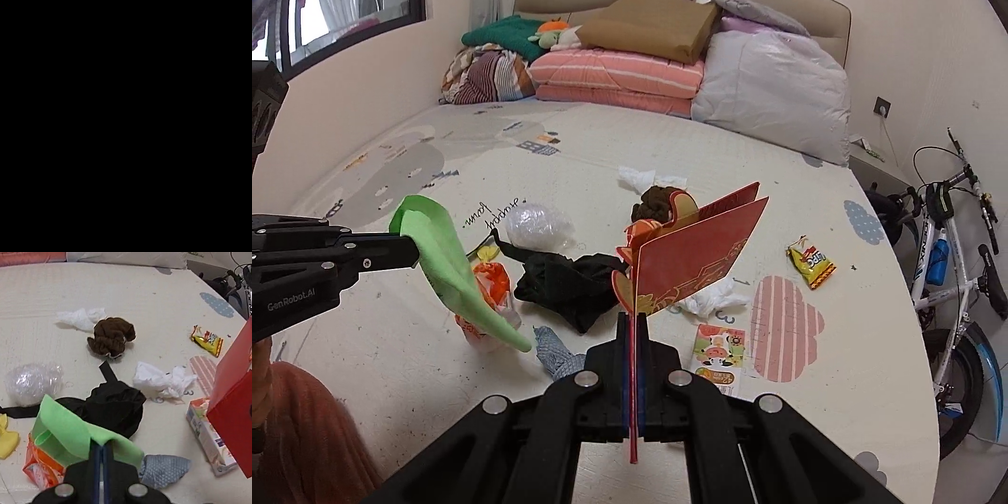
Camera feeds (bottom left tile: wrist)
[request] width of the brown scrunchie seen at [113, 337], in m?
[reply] 0.07
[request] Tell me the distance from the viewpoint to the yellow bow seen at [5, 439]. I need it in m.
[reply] 0.30
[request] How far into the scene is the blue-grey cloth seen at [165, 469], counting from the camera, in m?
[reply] 0.26
